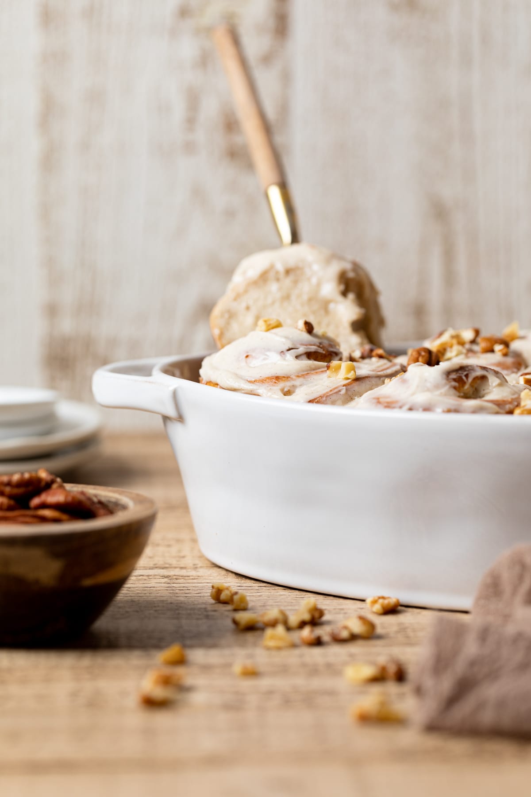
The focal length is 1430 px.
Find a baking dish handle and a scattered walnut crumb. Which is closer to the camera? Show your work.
Baking dish handle: at (135, 387), depth ≈ 58.4 cm
Scattered walnut crumb: at (376, 709), depth ≈ 43.4 cm
Compare the depths: 43.4 < 58.4
Closer to the camera: scattered walnut crumb
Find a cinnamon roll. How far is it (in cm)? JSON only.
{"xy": [294, 367], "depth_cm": 57.0}
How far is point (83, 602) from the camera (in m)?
0.477
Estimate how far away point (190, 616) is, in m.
0.519
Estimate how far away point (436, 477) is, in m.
0.503
